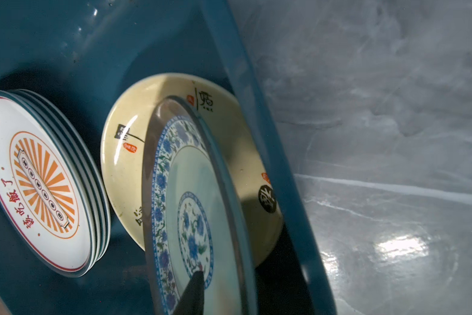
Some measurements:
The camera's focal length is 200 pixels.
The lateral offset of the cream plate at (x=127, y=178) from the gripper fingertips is 81 mm to the left.
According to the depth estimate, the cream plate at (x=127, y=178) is 174 mm from the camera.
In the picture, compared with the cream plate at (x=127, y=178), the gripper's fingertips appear lower.
